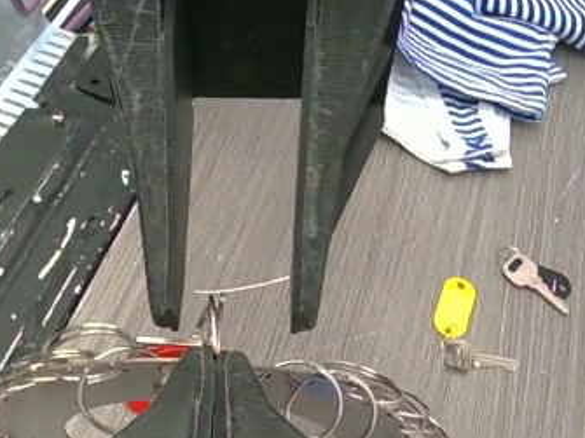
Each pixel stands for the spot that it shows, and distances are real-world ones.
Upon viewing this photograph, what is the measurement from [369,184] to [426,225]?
52 millimetres

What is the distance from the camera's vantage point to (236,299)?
1.449 ft

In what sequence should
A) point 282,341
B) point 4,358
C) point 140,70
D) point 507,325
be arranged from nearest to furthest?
point 140,70 → point 4,358 → point 282,341 → point 507,325

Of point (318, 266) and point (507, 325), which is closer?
point (318, 266)

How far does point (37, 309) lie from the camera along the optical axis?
40.8 cm

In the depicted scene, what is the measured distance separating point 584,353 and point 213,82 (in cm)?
37.1

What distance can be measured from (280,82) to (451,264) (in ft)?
1.044

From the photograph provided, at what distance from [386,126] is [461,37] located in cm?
11.0

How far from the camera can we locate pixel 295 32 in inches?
7.50

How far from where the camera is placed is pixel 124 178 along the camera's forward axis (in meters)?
0.476

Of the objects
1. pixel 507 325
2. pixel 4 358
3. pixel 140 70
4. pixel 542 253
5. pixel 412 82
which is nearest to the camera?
pixel 140 70

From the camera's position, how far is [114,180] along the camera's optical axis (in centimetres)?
47.3

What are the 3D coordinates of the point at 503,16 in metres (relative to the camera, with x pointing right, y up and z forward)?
(0.171, 0.164, 0.597)

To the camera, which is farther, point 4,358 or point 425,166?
point 425,166

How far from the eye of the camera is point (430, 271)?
1.590 feet

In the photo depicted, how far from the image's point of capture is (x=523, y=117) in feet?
1.888

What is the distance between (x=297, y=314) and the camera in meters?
0.157

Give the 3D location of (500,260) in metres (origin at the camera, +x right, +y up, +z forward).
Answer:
(0.146, -0.031, 0.501)

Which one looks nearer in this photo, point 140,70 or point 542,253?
point 140,70

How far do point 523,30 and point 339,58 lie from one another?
498mm

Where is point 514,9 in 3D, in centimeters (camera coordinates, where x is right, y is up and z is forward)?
(17.9, 16.9, 59.6)

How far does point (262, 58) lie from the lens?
0.196 m

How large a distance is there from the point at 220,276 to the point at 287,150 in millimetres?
121
